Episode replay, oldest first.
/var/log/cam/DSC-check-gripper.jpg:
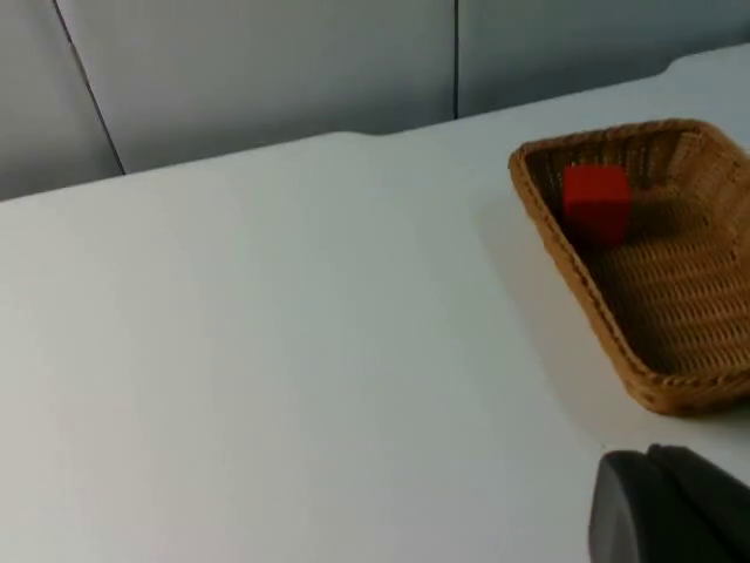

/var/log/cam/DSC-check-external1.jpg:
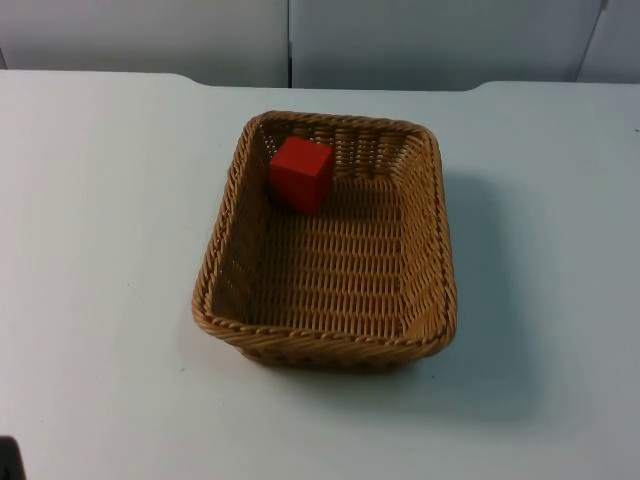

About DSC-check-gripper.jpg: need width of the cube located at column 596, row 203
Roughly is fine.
Around 5 cm
